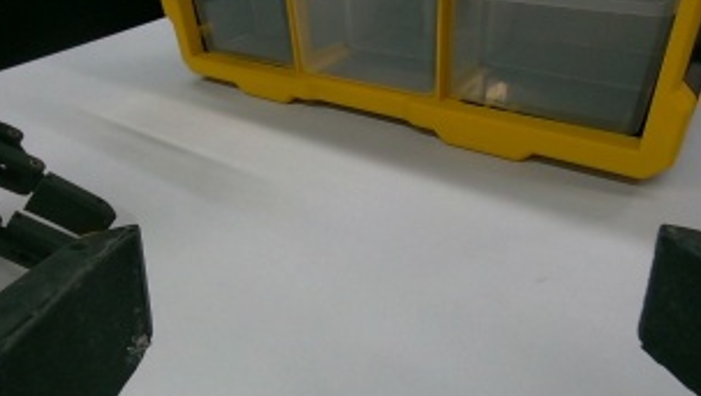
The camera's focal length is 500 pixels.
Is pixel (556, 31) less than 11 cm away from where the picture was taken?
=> No
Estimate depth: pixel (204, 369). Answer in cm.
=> Estimated at 19.5 cm.
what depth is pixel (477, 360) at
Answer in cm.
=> Estimated at 18.7 cm.
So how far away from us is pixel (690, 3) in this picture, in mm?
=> 218 mm from the camera.
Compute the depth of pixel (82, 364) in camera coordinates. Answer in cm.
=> It's roughly 7.1 cm from the lens.
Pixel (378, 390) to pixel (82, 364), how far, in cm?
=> Roughly 12.8 cm.
